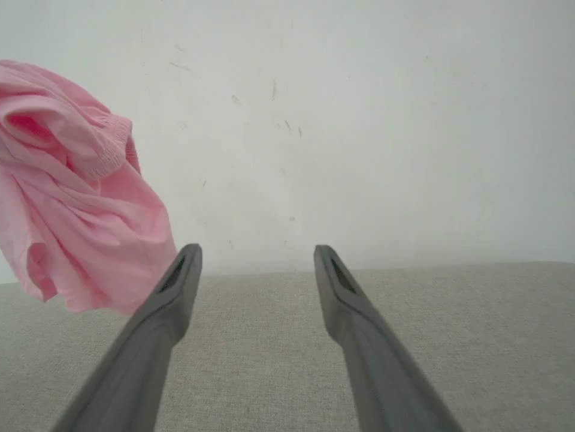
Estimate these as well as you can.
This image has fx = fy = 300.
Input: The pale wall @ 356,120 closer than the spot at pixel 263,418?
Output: No
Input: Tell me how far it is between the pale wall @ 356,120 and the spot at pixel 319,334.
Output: 12.8 inches
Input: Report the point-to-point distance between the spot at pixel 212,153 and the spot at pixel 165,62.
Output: 6.2 inches
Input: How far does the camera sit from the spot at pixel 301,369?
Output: 10.6 inches
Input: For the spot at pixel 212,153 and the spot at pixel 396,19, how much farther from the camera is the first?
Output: 3.6 inches
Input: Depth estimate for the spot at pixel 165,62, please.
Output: 17.7 inches
